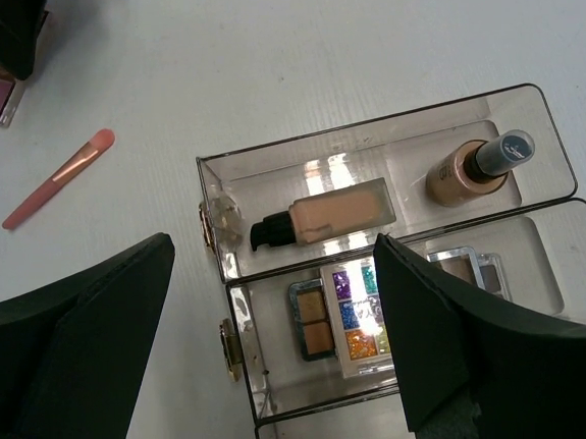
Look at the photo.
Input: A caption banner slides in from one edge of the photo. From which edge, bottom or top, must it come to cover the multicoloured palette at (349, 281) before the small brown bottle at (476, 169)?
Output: Bottom.
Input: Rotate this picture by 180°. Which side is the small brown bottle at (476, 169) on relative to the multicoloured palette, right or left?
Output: Left.
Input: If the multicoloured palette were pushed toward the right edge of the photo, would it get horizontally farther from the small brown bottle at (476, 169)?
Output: No.
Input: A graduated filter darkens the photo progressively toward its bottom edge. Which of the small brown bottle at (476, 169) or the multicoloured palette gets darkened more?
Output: The multicoloured palette.
